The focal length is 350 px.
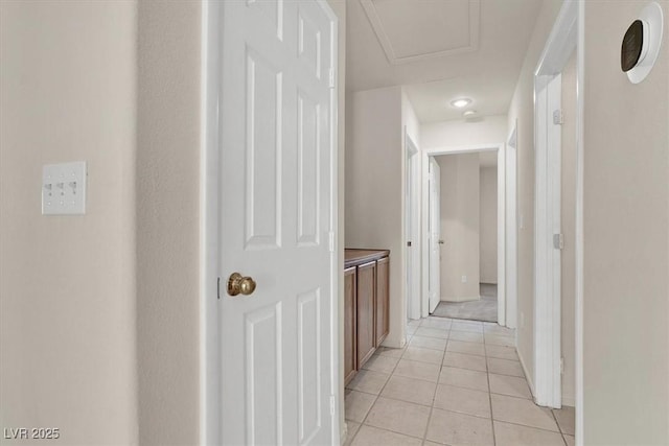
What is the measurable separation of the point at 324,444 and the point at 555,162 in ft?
6.82

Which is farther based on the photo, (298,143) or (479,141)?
(479,141)

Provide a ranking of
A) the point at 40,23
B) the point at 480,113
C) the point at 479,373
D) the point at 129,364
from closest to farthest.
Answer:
1. the point at 129,364
2. the point at 40,23
3. the point at 479,373
4. the point at 480,113

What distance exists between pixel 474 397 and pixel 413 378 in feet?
1.45

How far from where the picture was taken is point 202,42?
0.85 metres

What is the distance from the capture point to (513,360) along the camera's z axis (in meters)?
2.94

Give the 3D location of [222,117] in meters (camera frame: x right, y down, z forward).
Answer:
(-0.30, -0.28, 0.92)

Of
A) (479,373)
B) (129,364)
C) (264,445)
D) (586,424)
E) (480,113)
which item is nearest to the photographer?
(129,364)

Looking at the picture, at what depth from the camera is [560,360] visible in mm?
2150

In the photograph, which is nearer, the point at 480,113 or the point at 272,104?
the point at 272,104

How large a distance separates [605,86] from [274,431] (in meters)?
1.60

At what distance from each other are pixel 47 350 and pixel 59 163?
42 centimetres

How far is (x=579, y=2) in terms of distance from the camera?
54.1 inches

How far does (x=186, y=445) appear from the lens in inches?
31.8

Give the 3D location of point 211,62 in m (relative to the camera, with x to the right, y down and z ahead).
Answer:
(-0.31, -0.40, 0.86)

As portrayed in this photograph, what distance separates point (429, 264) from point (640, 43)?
3.78m

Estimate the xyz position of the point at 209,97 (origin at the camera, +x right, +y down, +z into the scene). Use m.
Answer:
(-0.31, -0.31, 0.85)

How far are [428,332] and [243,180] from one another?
10.8ft

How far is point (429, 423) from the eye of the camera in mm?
1977

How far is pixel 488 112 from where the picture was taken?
3.94 m

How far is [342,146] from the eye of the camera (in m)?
1.80

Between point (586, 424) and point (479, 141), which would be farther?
point (479, 141)

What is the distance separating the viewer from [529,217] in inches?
99.4
